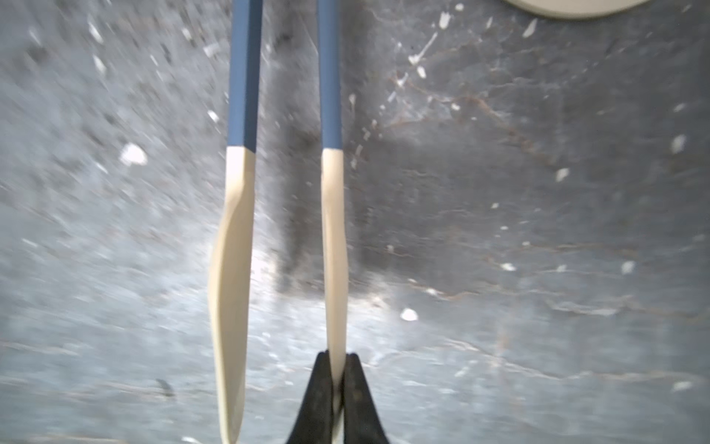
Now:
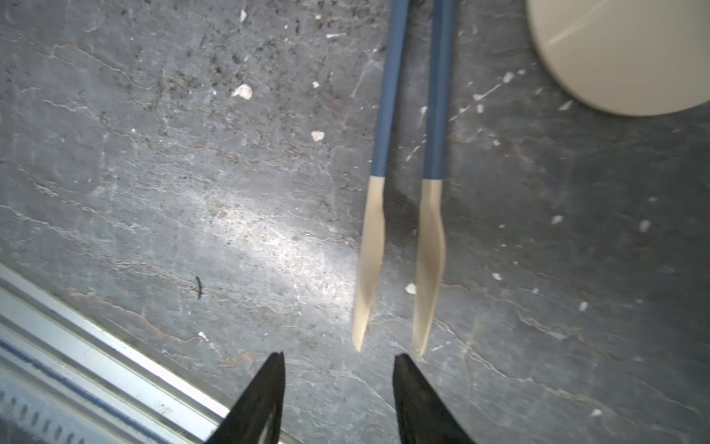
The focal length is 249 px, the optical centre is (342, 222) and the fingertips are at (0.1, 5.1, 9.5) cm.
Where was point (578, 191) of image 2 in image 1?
[580, 130]
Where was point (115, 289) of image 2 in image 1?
[78, 420]
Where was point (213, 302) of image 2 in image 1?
[188, 401]
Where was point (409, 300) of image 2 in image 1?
[410, 328]
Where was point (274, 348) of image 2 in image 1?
[274, 429]
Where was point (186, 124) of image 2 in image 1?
[82, 215]
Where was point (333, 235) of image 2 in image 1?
[296, 284]
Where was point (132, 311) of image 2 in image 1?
[105, 438]
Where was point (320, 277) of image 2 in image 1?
[297, 336]
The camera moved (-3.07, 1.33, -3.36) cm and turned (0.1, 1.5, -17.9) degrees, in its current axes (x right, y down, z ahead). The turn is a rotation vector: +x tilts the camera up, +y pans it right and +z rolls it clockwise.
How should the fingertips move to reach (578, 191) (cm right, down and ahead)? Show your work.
Same point in image 1: (580, 130)
Lens distortion: small, but non-square pixels can throw off triangulation
Estimated depth: about 15.0 cm
Right of the camera: about 14.4 cm
Down from the camera: about -1.7 cm
From the fingertips = (right, down, depth) - fingertips = (14.4, -1.7, 15.0) - (0.1, 5.1, 9.5) = (14.3, -6.8, 5.5) cm
Is that point where the fingertips would close? no
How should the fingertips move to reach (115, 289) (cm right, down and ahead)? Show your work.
Same point in image 1: (78, 420)
Lens distortion: small
Corrected for the turn = (78, 420) rotated by (-0.1, -1.5, 17.9) degrees = (13, 332)
Parallax in x = 13 - 115 = -102 px
Pixels from centre = 13 - 342 = -329 px
Depth = (focal length * move right - pixels from centre * move ahead) / parallax = (249 * (-3.07) - (-329) * (-3.36)) / (-102) = (-764.43 - 1105.44) / (-102) = -1869.87 / (-102) = 18.3 cm
Right of the camera: about -16.7 cm
Down from the camera: about 4.6 cm
From the fingertips = (right, down, depth) - fingertips = (-16.7, 4.6, 18.3) - (0.1, 5.1, 9.5) = (-16.8, -0.5, 8.8) cm
Is that point where the fingertips would close? no
